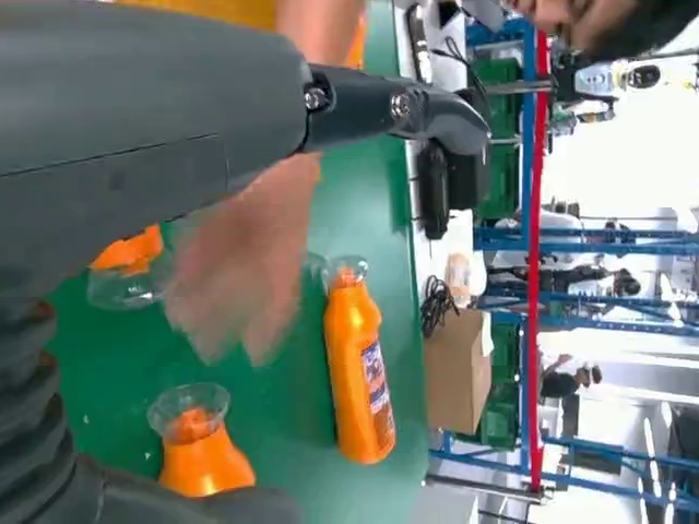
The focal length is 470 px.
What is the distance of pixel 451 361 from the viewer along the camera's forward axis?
92.3 centimetres

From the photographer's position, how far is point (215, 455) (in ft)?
1.170

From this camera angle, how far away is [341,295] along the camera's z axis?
53.9cm

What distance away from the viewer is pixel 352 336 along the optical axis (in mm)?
540

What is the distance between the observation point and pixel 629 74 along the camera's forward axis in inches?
119.05
